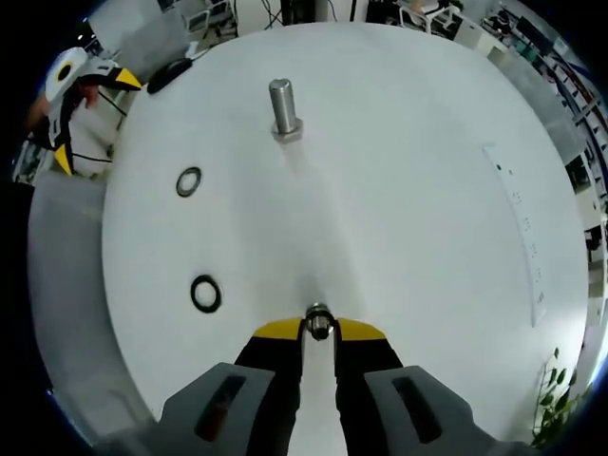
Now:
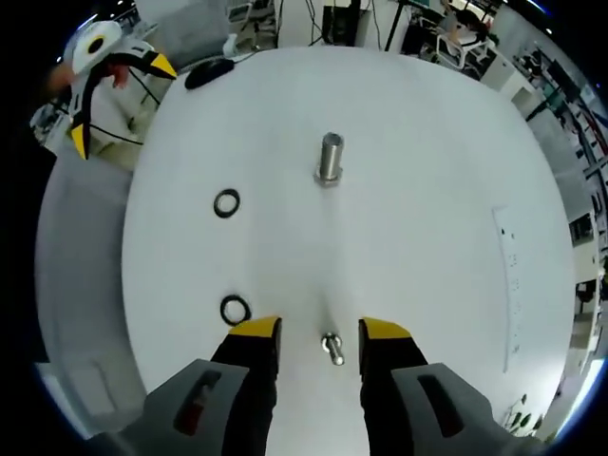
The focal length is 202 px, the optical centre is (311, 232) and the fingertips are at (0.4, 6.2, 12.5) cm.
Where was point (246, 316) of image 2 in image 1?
[217, 298]
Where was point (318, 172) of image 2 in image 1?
[276, 127]
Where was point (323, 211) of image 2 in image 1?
[288, 168]
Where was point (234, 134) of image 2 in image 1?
[194, 118]
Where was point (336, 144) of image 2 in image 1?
[283, 86]
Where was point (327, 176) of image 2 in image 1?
[285, 129]
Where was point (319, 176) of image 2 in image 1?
[278, 131]
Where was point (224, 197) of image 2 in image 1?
[186, 176]
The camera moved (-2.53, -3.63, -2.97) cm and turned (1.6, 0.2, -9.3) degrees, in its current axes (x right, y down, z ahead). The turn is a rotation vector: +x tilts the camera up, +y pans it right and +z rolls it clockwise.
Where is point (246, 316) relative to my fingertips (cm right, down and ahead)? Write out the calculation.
Same point in image 1: (217, 298)
Lens distortion: too large to triangulate
Estimated depth: about 18.4 cm
Right of the camera: about -6.6 cm
Down from the camera: about 8.5 cm
Offset = (right, down, depth) - fingertips = (-6.6, 8.5, 18.4) - (0.4, 6.2, 12.5) = (-7.0, 2.3, 5.9) cm
Between the fingers? no
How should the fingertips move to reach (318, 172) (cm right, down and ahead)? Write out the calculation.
Same point in image 1: (276, 127)
Lens distortion: too large to triangulate
Estimated depth: about 21.7 cm
Right of the camera: about 0.8 cm
Down from the camera: about -6.6 cm
Offset = (right, down, depth) - fingertips = (0.8, -6.6, 21.7) - (0.4, 6.2, 12.5) = (0.4, -12.8, 9.2) cm
Between the fingers? no
